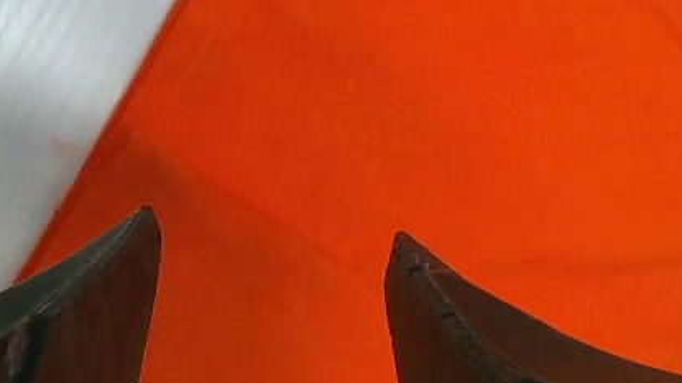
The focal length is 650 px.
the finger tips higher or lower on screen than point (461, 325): Higher.
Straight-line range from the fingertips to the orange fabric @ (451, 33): 0.136 meters.
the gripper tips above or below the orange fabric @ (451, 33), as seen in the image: Below.
